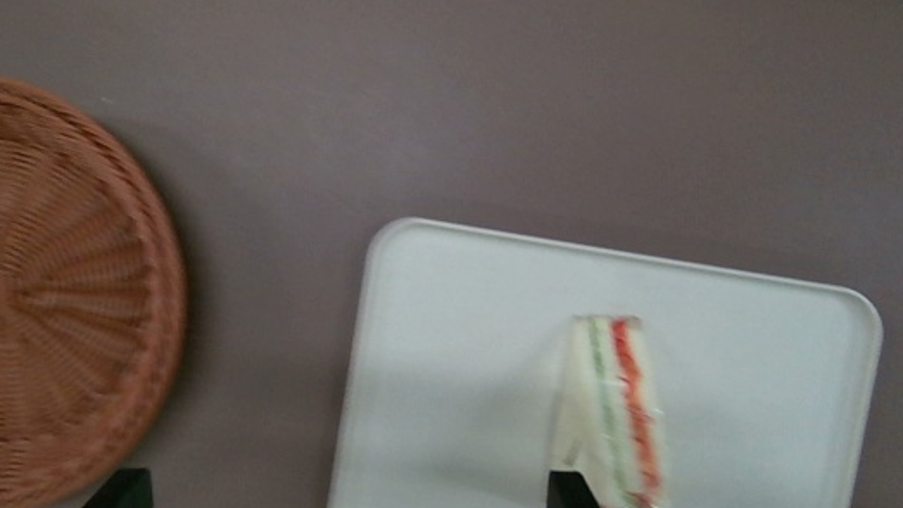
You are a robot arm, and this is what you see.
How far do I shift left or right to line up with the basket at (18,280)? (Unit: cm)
26.6 left
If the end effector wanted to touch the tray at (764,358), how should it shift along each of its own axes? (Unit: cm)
27.9 right, 7.1 down, 32.0 forward
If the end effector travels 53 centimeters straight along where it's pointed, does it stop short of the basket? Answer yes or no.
No.
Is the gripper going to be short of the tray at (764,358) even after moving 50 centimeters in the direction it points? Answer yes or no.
No.
